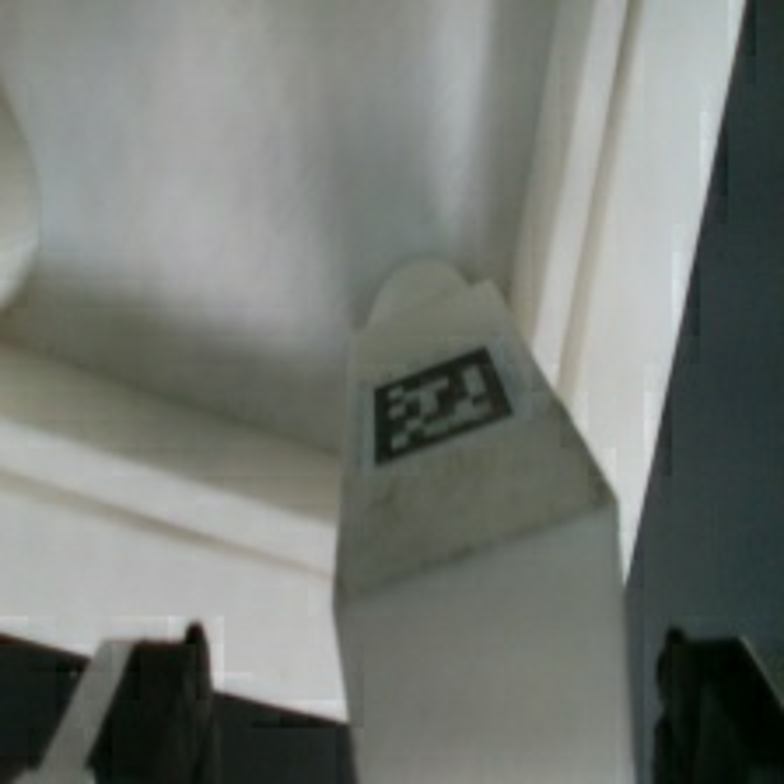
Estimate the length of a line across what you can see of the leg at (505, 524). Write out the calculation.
Physical size ≈ 3.0 cm
Edges: (342, 535), (614, 517)
Apparent size = √((614 - 342)² + (535 - 517)²) = 273 px
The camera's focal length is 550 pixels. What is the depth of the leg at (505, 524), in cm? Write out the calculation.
Distance = focal length · physical size / apparent size = 550 · 3.0 / 273 = 6.0 cm
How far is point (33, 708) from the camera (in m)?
0.16
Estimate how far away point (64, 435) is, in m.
0.12
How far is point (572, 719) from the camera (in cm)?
6.0
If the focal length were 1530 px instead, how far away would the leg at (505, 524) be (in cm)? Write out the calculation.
Distance = focal length · physical size / apparent size = 1530 · 3.0 / 273 = 16.8 cm
